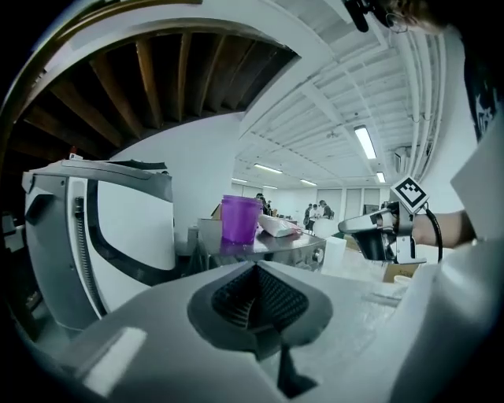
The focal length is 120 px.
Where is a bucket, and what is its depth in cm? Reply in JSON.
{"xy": [240, 212], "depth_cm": 41.8}
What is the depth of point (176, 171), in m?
1.370
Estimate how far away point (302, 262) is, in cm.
43.6
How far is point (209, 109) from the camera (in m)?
1.397
